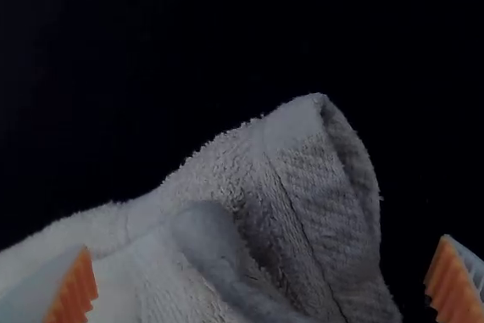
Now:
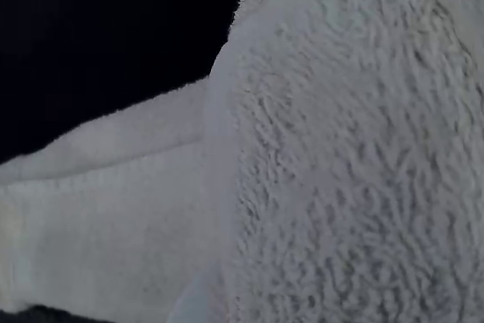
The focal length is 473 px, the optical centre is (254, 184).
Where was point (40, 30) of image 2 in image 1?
out of view
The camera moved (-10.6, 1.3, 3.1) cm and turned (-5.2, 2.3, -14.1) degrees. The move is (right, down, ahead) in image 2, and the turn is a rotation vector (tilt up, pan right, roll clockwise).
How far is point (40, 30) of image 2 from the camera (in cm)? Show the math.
Match in image 1: out of view, so can't triangulate
Estimated depth ≈ 33.5 cm
